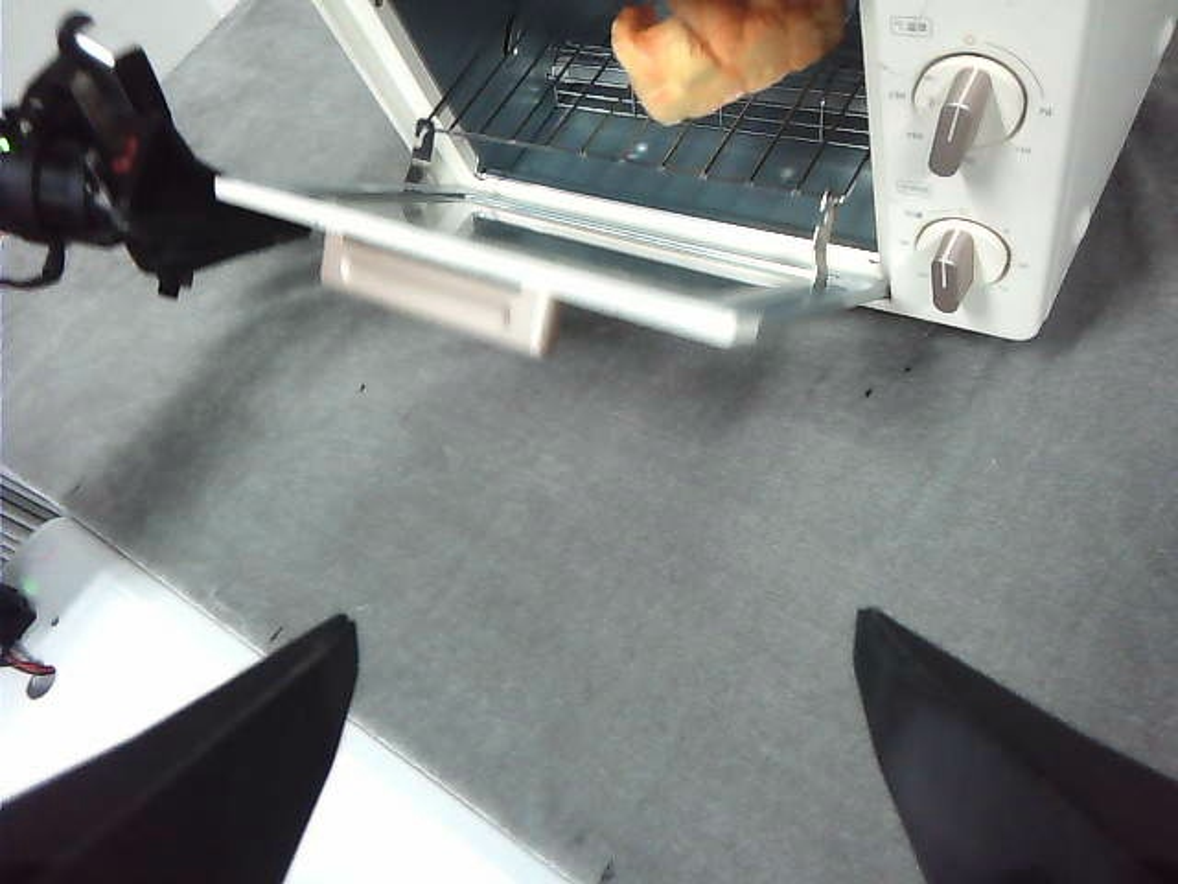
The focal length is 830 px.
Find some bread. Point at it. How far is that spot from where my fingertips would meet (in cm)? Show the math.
Where the fingertips would meet: at (610, 639), depth ≈ 12.3 cm
Bread: at (727, 45), depth ≈ 31.3 cm
Forward = object depth - fingertip depth = 31.3 - 12.3 = 19.0 cm
Right of the fingertips ≈ 4.6 cm
Down from the fingertips ≈ -17.8 cm
Distance = sqrt(forward^2 + right^2 + down^2) = sqrt(19.0^2 + 4.6^2 + (-17.8)^2) = 26.4 cm
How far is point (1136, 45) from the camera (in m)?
0.326
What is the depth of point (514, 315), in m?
0.339
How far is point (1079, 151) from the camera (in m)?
0.289
